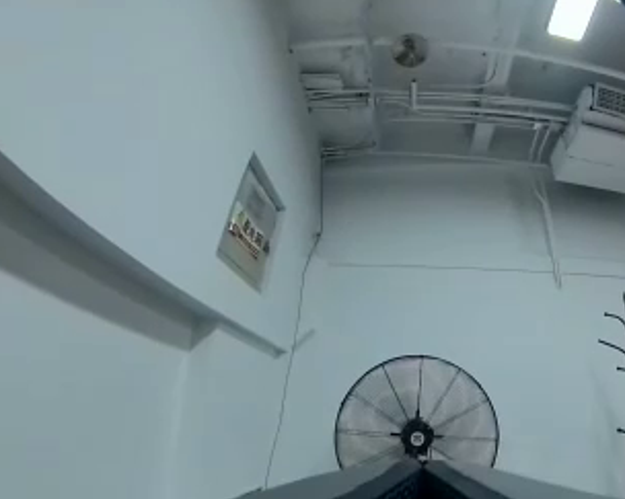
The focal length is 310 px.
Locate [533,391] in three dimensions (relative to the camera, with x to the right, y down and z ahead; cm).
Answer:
(129.9, 86.0, 141.2)

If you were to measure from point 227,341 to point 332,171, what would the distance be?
1.730m

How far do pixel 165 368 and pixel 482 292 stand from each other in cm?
184.6

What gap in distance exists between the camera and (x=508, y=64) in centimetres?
165.3

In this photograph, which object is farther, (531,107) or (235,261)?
(531,107)

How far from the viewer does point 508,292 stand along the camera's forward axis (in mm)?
1778

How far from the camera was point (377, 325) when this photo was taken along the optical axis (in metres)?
1.935

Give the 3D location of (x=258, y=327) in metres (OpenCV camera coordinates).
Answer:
(-0.292, 0.396, 1.636)

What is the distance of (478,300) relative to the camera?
1818mm

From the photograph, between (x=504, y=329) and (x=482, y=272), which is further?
(x=482, y=272)

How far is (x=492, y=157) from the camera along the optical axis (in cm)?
228.1

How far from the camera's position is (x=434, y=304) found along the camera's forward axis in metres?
1.896

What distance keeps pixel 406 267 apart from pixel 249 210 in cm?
109.4

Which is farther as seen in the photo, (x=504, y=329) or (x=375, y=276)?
(x=375, y=276)

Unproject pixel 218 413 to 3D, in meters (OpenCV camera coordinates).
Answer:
(-0.468, 0.727, 1.358)

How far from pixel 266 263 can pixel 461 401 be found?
1.276 metres

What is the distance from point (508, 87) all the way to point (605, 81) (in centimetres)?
74.6

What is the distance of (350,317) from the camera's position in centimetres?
201.3

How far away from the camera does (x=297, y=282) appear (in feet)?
6.996

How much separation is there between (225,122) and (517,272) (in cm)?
196.6

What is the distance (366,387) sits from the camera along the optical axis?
4.609ft
